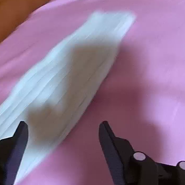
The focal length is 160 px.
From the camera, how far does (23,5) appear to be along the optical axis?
0.334 meters

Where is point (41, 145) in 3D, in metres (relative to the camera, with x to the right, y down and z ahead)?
(-0.057, 0.062, 0.175)

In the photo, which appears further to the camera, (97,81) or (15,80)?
(15,80)

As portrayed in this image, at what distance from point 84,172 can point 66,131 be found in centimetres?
5.3

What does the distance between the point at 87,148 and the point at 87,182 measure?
0.035 metres

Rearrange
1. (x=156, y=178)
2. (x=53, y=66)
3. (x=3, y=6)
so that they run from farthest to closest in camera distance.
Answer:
(x=3, y=6) → (x=53, y=66) → (x=156, y=178)

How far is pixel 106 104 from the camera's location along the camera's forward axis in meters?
0.178

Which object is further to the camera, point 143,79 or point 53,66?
point 53,66

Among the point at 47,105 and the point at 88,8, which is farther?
the point at 88,8

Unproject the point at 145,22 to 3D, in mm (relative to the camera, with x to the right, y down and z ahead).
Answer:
(88, -106, 229)

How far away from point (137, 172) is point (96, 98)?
0.119 m

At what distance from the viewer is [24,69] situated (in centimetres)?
26.4

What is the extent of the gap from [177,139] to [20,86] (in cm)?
22.9

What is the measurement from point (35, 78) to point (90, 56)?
0.091m

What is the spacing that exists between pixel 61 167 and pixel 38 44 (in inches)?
9.21

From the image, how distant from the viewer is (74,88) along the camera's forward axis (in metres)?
0.207

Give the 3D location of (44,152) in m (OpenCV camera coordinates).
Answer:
(-0.052, 0.068, 0.168)

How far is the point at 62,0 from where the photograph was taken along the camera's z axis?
0.366m

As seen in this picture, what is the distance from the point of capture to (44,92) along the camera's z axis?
0.220 meters

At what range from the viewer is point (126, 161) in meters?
0.082

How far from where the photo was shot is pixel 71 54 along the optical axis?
0.245 m

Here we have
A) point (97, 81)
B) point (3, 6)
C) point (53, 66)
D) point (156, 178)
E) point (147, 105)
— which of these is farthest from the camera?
point (3, 6)

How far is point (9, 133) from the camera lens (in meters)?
0.194
